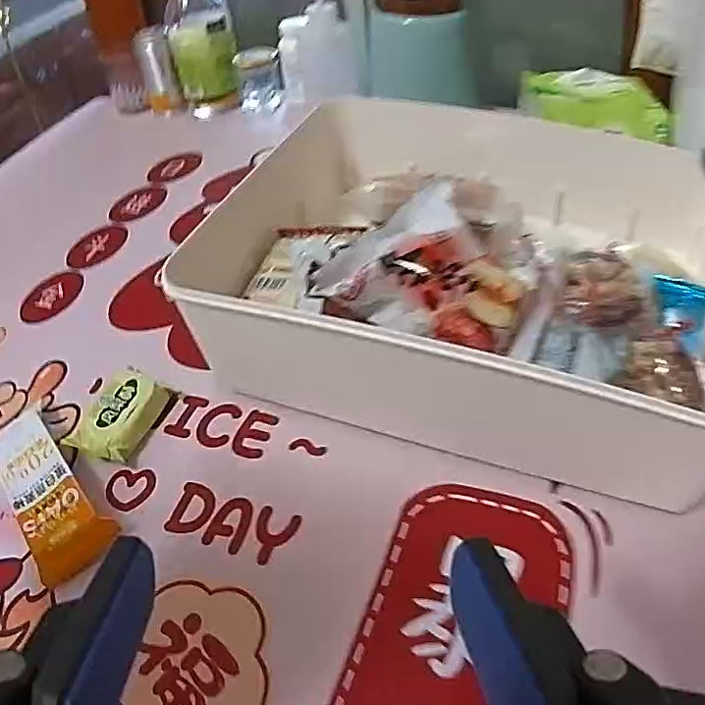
To drag the green snack pack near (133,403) toward the middle of the image, which side of it do you hold, right or left?
Answer: Right.
Cutting the print down the middle and keeping only the left piece, would you still have most of the white bin near (569,429)?
Answer: No.
If this image were split down the middle into two tiles, which tile would hold the green snack pack, right or left?
Answer: Left.
